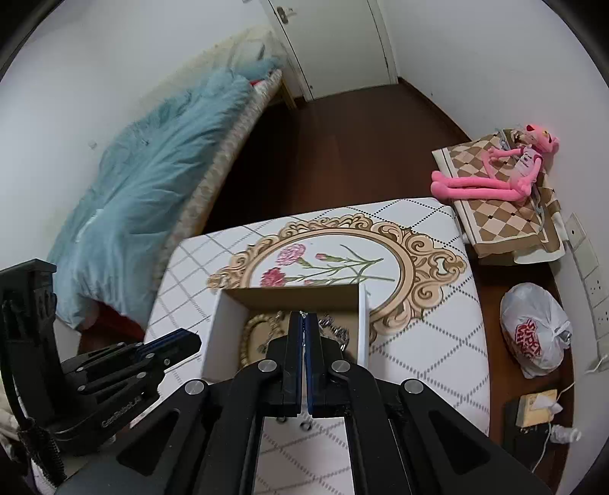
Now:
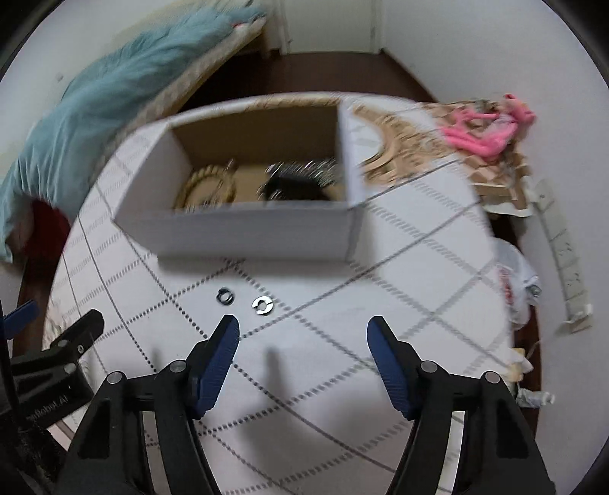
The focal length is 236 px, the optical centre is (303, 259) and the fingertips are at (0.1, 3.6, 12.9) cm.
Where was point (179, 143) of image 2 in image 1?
[236, 300]
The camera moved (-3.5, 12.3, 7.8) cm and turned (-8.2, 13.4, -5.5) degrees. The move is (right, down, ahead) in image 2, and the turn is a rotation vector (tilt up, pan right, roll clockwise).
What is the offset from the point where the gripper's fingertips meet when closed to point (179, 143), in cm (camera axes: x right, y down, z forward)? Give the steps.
In image 1: (236, 300)
Lens distortion: too large to triangulate
Depth ≈ 20.3 cm
Right of the camera ≈ -13.2 cm
Down from the camera ≈ -12.3 cm
From the fingertips = (right, down, depth) - fingertips = (-13.2, -12.3, 20.3) - (0.1, 3.6, 12.9) = (-13.3, -15.9, 7.4) cm
Between the fingers? no
